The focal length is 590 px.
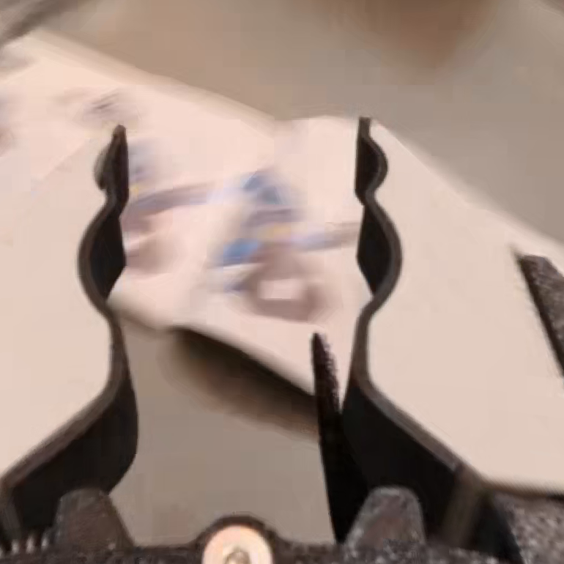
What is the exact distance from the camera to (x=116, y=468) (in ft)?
0.259

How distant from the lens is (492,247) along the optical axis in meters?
0.096

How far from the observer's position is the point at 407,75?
1.197 feet

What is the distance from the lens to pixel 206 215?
0.305 meters

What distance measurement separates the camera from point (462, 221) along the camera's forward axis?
0.332 feet

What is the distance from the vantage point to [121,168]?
0.120 meters

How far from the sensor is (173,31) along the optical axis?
361 millimetres

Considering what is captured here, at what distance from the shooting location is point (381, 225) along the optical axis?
100mm
